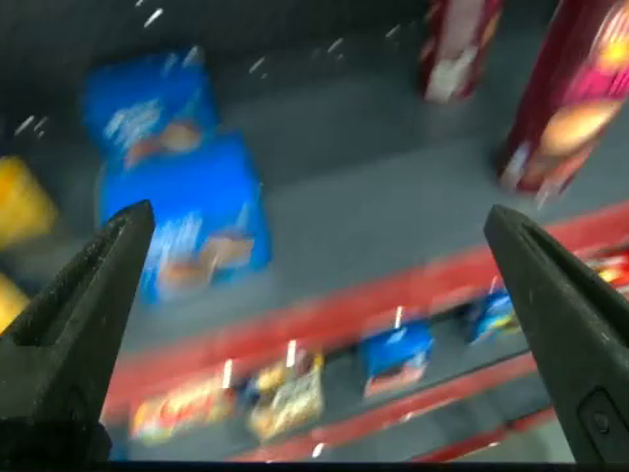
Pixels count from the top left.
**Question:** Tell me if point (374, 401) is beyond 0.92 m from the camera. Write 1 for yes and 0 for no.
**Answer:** 0

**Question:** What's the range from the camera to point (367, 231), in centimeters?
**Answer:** approximately 37 cm

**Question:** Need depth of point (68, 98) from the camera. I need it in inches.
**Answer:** approximately 15 in

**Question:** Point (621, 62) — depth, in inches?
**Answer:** approximately 11 in

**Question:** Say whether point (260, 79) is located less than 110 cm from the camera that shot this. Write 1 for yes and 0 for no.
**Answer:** 1

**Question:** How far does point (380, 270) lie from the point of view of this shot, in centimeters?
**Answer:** approximately 34 cm

